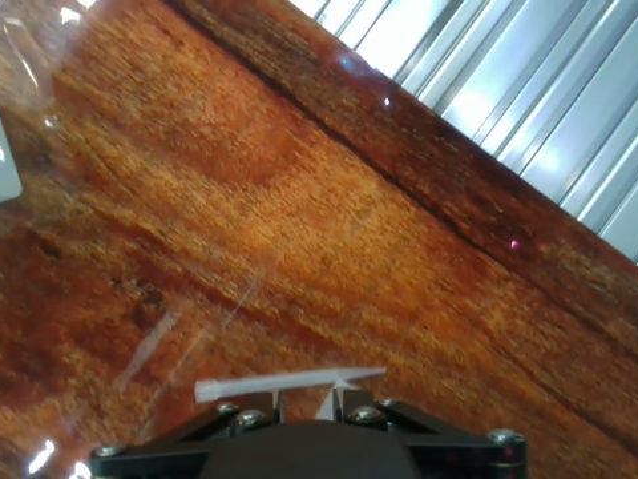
the depth at the point at x=489, y=127?
(A) 48cm
(B) 69cm
(C) 99cm

A

From the camera, how far is the point at x=593, y=350?
(A) 48cm
(B) 34cm

A

How far away does the point at x=138, y=151 sit from the point where this was shot?
(A) 31cm
(B) 48cm
(C) 20cm

B

Camera distance of the point at x=324, y=366?
(A) 25cm
(B) 48cm
(C) 13cm
(D) 7cm

B

Determine the distance from the point at x=142, y=351 to the point at x=545, y=286.
(A) 33cm
(B) 69cm

A

